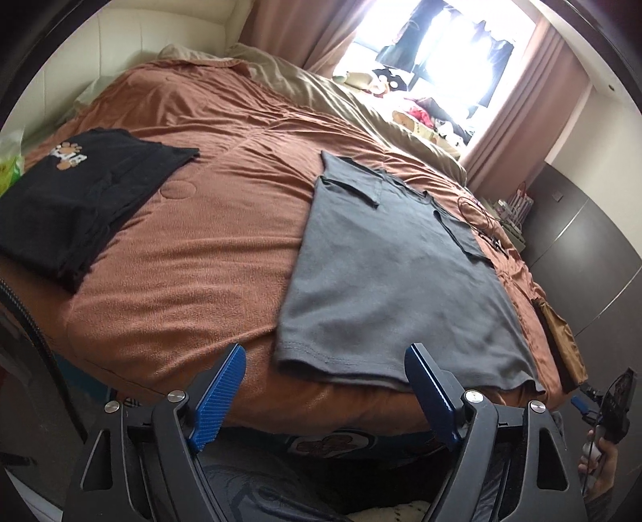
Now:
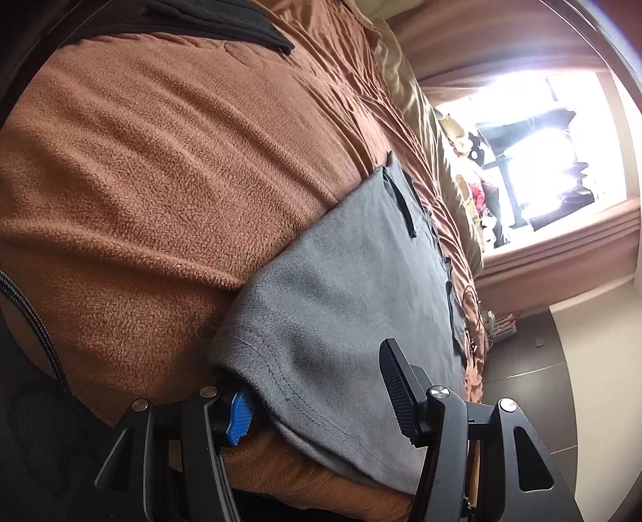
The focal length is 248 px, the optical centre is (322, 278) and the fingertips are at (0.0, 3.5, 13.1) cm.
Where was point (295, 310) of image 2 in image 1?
[309, 320]
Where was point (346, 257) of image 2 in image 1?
[325, 268]
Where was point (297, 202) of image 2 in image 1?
[278, 262]
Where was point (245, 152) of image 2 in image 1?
[233, 259]
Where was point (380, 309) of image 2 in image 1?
[369, 280]
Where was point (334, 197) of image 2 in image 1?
[297, 238]
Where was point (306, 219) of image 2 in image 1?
[289, 267]
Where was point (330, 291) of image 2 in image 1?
[324, 296]
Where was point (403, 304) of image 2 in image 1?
[389, 265]
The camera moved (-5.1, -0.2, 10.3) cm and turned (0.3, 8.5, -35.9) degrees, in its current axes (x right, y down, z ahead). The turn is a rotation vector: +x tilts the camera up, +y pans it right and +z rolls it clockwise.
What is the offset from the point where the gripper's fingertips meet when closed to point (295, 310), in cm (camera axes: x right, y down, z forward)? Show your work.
In image 1: (309, 320)
Lens distortion: small
Without the rotation = (309, 320) rotated by (-0.3, -8.5, 35.9) degrees = (251, 295)
Disparity in x = 251 - 295 = -44 px
Pixels from centre = 251 - 322 = -71 px
Depth = (focal length · move right - pixels from centre · move ahead) / disparity = (248 · (-5.1) - (-71) · 10.3) / (-44) = (-1264.8 - (-731.3)) / (-44) = -533.5 / (-44) = 12.1 cm
Right of the camera = (x - centre x) · depth / focal length = (295 - 322) · 12.1 / 248 = -1.3 cm
Down from the camera = (y - centre y) · depth / focal length = (310 - 278) · 12.1 / 248 = 1.6 cm
From the fingertips = (right, down, depth) - fingertips = (-1.3, 1.6, 12.1) - (0.0, 3.5, 13.1) = (-1.3, -1.9, -1.0) cm
Between the fingers? no
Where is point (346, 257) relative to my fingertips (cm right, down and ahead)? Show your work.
In image 1: (325, 268)
Lens distortion: small
Without the rotation = (325, 268) rotated by (-0.3, -8.5, 35.9) degrees = (295, 262)
Disparity in x = 295 - 346 = -51 px
Pixels from centre = 295 - 322 = -27 px
Depth = (focal length · move right - pixels from centre · move ahead) / disparity = (248 · (-5.1) - (-27) · 10.3) / (-51) = (-1264.8 - (-278.1)) / (-51) = -986.7 / (-51) = 19.3 cm
Right of the camera = (x - centre x) · depth / focal length = (346 - 322) · 19.3 / 248 = 1.9 cm
Down from the camera = (y - centre y) · depth / focal length = (257 - 278) · 19.3 / 248 = -1.6 cm
From the fingertips = (right, down, depth) - fingertips = (1.9, -1.6, 19.3) - (0.0, 3.5, 13.1) = (1.9, -5.1, 6.2) cm
Between the fingers? no
